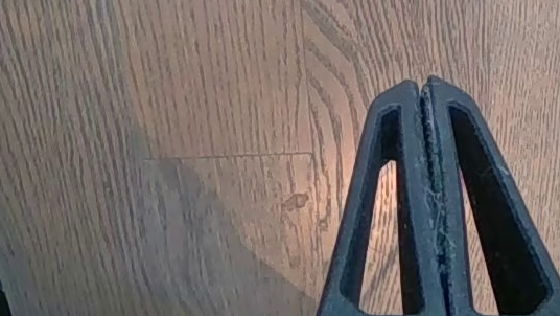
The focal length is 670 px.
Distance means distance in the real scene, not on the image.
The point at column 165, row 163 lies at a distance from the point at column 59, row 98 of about 8.5 cm.
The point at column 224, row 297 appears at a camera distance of 55.0 cm.
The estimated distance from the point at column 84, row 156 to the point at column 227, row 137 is 10.7 cm.
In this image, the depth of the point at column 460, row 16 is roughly 42.7 cm.
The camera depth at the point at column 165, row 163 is 50.5 cm.
